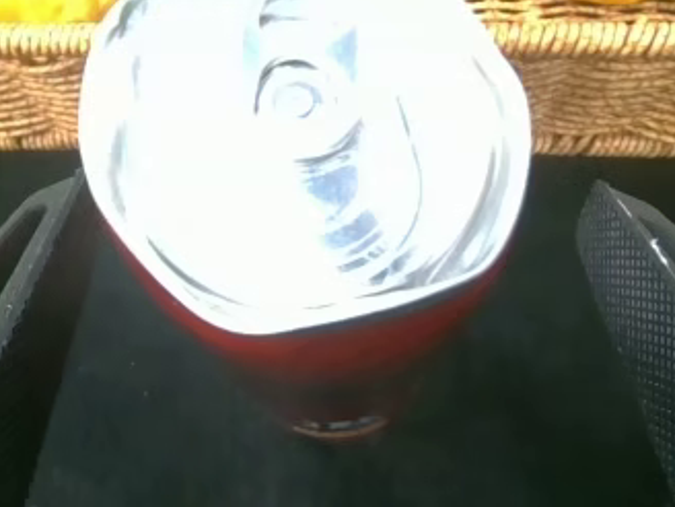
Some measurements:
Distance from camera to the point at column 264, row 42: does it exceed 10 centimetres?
no
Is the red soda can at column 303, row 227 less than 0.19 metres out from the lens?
yes
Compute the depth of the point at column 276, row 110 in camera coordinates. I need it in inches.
Approximately 3.3 inches.
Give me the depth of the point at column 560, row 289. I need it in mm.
Close to 223 millimetres.
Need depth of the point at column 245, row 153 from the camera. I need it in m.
Around 0.082 metres.
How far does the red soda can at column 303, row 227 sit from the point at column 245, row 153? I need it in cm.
Estimated: 1.2 centimetres.
